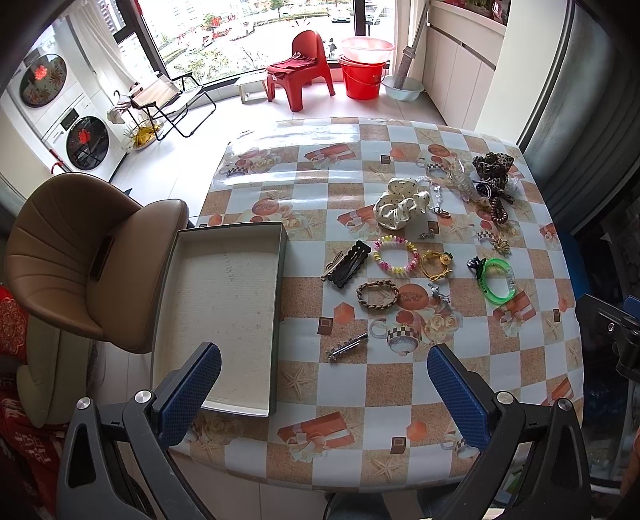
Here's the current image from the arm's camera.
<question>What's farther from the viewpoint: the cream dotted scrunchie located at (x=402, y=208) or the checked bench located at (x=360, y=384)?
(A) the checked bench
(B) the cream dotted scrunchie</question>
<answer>B</answer>
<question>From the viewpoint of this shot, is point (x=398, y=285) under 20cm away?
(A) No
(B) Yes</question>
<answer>A</answer>
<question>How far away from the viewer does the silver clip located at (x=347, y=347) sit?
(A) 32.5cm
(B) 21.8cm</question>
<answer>A</answer>
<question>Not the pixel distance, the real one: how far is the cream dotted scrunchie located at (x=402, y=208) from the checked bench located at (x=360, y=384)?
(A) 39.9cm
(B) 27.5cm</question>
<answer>B</answer>
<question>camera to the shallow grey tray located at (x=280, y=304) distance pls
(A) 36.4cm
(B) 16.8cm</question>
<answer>A</answer>
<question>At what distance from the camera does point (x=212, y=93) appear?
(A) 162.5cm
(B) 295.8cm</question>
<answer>A</answer>
